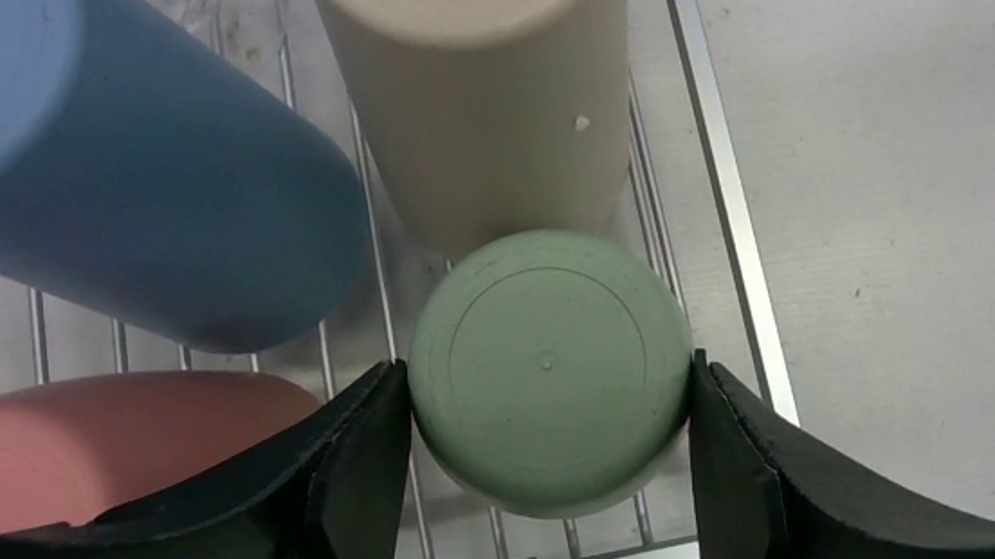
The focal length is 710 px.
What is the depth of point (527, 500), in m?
0.131
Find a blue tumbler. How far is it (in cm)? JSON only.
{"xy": [173, 204], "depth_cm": 14.9}
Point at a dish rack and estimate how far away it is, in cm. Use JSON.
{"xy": [455, 538], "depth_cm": 27.1}
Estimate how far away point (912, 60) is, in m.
0.308
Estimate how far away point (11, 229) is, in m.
0.127
